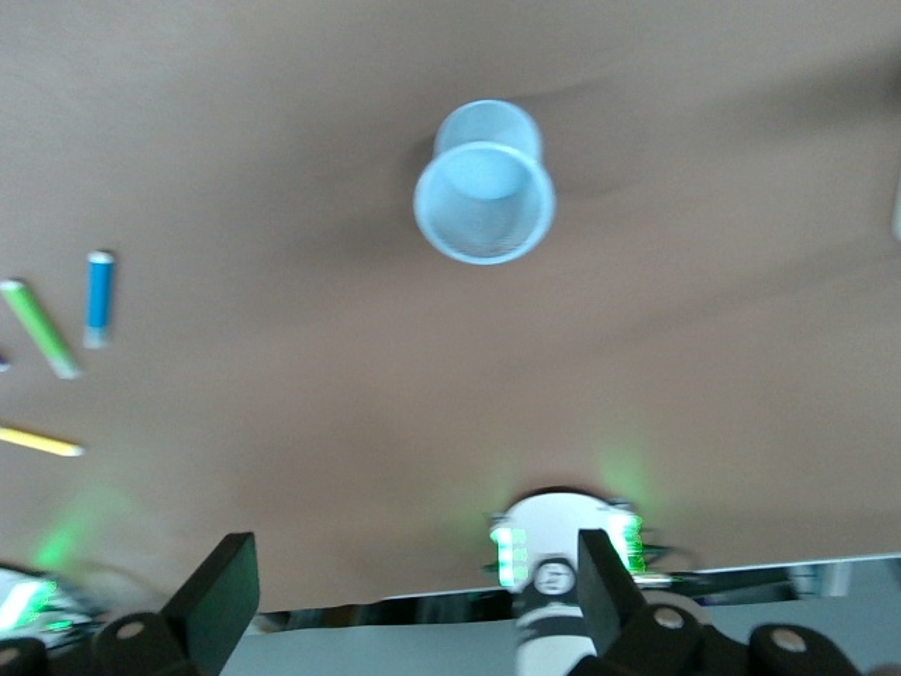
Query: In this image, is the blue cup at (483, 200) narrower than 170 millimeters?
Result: Yes.
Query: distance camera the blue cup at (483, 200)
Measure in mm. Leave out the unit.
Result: 454
